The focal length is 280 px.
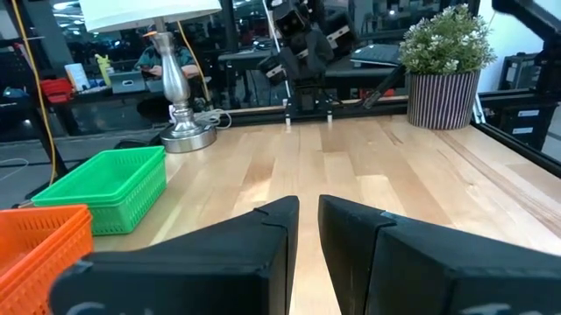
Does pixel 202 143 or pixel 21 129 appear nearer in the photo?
pixel 202 143

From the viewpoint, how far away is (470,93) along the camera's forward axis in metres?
0.562

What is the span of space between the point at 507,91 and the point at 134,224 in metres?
0.852

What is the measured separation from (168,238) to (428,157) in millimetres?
448

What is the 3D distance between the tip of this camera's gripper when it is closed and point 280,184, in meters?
0.374

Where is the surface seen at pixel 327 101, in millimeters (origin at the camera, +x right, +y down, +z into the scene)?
(113, -147, 722)

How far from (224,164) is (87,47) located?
9.885 feet

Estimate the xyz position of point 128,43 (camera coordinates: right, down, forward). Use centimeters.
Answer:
(-136.3, -102.7, 248.0)

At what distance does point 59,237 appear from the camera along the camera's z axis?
0.282 meters

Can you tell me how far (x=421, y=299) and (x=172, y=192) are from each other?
0.502m

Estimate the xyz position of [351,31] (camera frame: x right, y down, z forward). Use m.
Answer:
(0.127, -0.237, 0.519)

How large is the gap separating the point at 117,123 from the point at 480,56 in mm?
3197

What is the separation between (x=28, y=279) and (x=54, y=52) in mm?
3382

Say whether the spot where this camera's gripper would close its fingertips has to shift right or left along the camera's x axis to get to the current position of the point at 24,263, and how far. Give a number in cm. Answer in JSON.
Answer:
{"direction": "left", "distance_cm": 23.6}

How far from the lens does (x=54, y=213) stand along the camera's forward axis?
1.097 feet

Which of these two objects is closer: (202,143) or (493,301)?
(493,301)

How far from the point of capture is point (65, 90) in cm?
171.6

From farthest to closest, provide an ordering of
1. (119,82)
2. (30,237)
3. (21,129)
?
(21,129) → (119,82) → (30,237)

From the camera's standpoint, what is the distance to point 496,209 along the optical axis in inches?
14.24

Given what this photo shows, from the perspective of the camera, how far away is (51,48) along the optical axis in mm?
2714

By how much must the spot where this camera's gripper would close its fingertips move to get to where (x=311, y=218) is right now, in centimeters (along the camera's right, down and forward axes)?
(3.0, 6.2, 28.4)

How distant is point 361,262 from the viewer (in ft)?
0.214

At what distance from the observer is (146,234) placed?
0.399 metres

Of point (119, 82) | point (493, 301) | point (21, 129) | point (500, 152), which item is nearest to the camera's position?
point (493, 301)

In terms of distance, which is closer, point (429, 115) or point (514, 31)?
point (429, 115)

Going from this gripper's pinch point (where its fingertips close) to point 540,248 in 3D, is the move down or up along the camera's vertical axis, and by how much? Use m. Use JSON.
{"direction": "down", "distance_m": 0.076}

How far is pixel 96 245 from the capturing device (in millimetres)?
380
